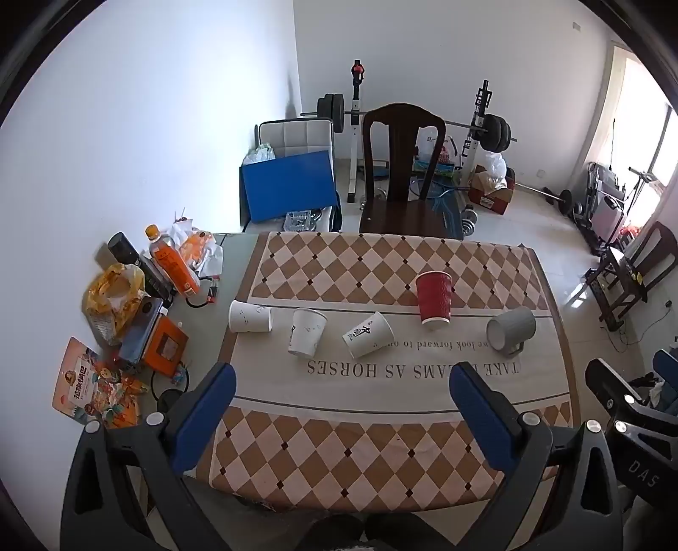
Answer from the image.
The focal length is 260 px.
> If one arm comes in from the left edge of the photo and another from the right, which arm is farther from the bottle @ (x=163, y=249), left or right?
Right
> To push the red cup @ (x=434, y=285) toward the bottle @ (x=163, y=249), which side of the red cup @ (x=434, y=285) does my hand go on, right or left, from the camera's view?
Right
